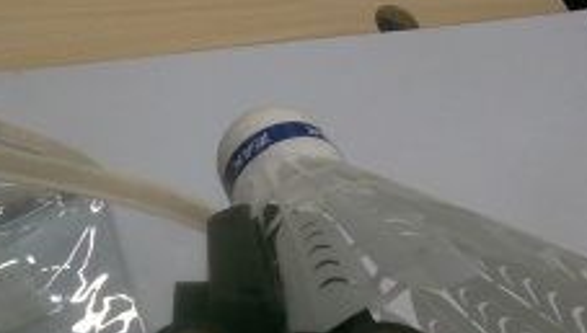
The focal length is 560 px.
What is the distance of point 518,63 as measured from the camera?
574mm

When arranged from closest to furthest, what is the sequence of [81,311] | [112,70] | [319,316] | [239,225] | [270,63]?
[319,316], [239,225], [81,311], [112,70], [270,63]

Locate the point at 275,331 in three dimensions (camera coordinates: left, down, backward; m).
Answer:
(0.003, 0.024, -0.081)

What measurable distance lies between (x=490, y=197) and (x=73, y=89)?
13.06 inches

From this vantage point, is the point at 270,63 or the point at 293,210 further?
the point at 270,63

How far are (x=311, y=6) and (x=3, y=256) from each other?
0.35m

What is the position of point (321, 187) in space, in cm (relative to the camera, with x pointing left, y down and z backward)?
(-0.6, 0.5, -12.1)

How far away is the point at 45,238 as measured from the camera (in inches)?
11.97

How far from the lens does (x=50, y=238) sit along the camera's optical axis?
0.30 metres

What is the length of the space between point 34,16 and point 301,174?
34.3 cm

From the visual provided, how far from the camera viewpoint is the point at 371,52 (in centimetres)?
49.3

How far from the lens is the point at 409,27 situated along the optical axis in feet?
1.85

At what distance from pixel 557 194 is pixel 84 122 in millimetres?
395

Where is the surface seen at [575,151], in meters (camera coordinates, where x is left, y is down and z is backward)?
(-0.249, -0.012, -0.551)

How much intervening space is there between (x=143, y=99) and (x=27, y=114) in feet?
0.26

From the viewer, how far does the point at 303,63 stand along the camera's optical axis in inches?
17.87

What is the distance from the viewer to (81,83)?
36.1cm

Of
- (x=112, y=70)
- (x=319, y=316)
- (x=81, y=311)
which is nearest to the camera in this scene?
(x=319, y=316)

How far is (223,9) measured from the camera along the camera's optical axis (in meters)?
0.47

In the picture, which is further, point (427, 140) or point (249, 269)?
point (427, 140)

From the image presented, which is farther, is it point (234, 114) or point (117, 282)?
point (234, 114)

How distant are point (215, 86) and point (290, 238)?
1.049 feet

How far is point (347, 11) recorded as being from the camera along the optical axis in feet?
1.76
